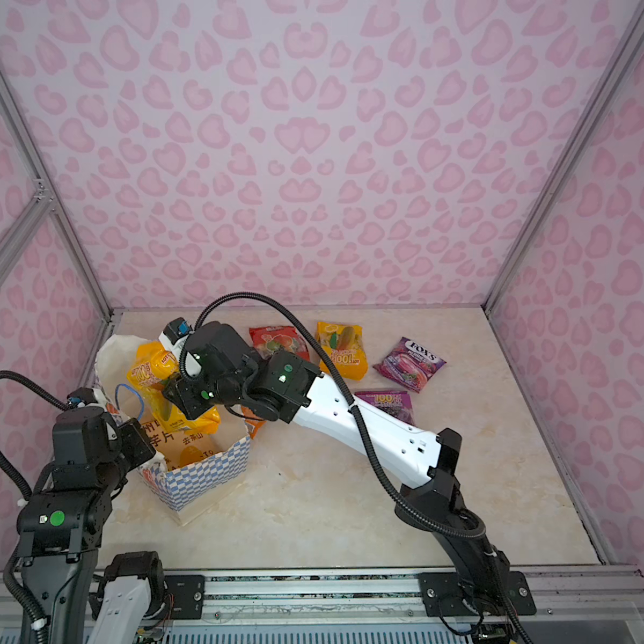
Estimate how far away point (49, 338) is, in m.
0.988
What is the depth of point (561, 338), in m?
0.984
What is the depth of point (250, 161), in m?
0.930
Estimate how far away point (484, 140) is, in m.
0.896
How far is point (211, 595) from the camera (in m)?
0.757
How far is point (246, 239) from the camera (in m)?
1.079
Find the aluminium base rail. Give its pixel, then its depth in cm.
(372, 603), 74.5 cm
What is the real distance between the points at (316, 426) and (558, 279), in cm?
83.7
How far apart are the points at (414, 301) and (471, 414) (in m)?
0.405
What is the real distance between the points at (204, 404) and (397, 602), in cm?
53.1
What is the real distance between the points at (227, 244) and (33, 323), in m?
0.511
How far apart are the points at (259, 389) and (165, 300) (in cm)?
82.1
